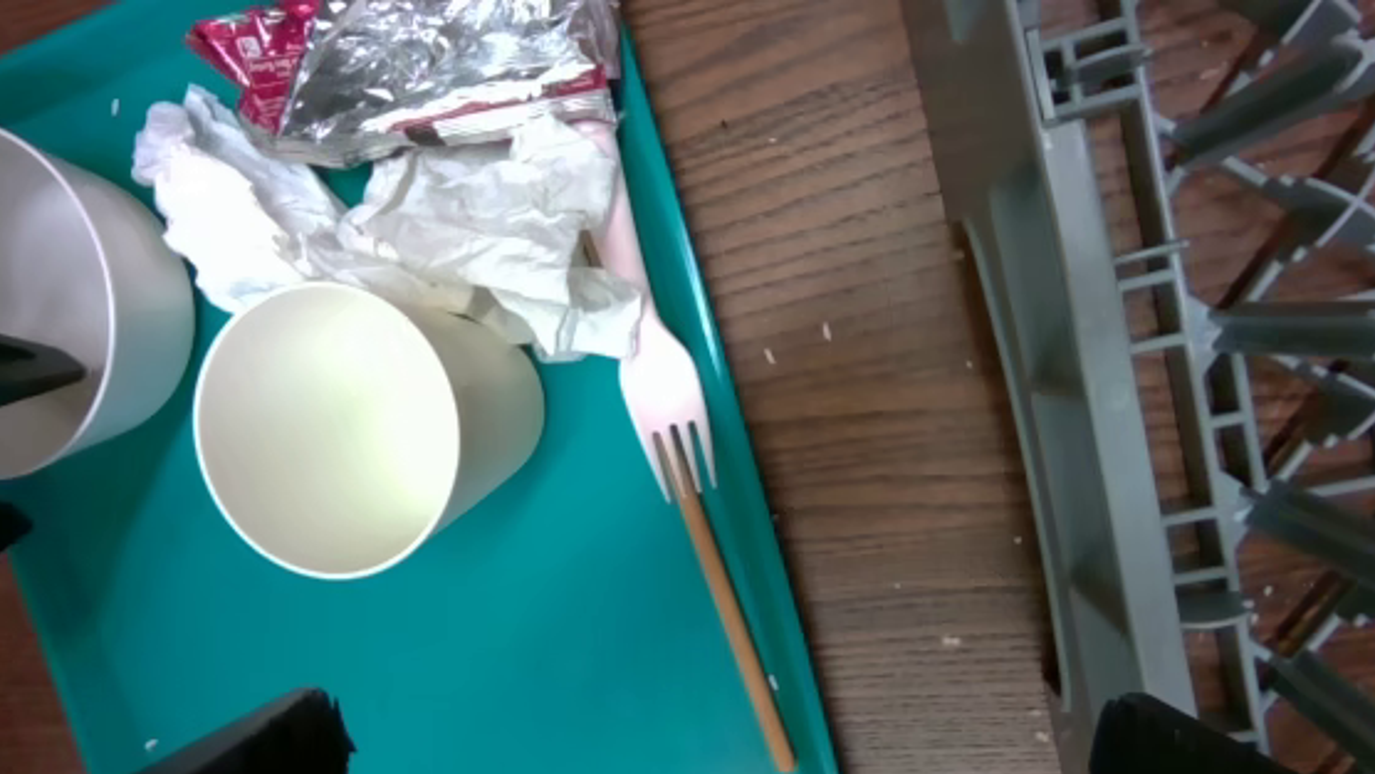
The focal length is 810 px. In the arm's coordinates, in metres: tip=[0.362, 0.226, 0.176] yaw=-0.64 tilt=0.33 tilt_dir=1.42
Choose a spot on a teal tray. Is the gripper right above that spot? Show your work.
Teal tray: pixel (523, 666)
Spot straight below the gripper: (804, 472)
Offset right in the image: about -0.101 m
Offset up in the image: about -0.077 m
Image right, in the arm's axes = (cos(yaw), sin(yaw)) = (cos(-0.64), sin(-0.64)) = (0.802, -0.597)
Image up, in the arm's axes = (-sin(yaw), cos(yaw)) = (0.597, 0.802)
Move = offset right * image right + offset up * image up = -0.101 * (0.802, -0.597) + (-0.077) * (0.597, 0.802) = (-0.127, -0.001) m
New position = tip + move = (0.362, 0.226) + (-0.127, -0.001) = (0.235, 0.225) m
Length of the move = sqrt((-0.127)^2 + (-0.001)^2) = 0.127 m
Lined up (within 0.02 m)? 0.127 >= 0.02, so no
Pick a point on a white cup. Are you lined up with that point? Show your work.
White cup: pixel (369, 399)
Spot straight below the gripper: (804, 472)
Offset right in the image: about -0.140 m
Offset up in the image: about 0.024 m
Image right, in the arm's axes = (cos(yaw), sin(yaw)) = (cos(-0.64), sin(-0.64)) = (0.802, -0.597)
Image up, in the arm's axes = (-sin(yaw), cos(yaw)) = (0.597, 0.802)
Move = offset right * image right + offset up * image up = -0.140 * (0.802, -0.597) + 0.024 * (0.597, 0.802) = (-0.098, 0.103) m
New position = tip + move = (0.362, 0.226) + (-0.098, 0.103) = (0.264, 0.329) m
Length of the move = sqrt((-0.098)^2 + 0.103^2) = 0.142 m
Lined up (within 0.02 m)? 0.142 >= 0.02, so no
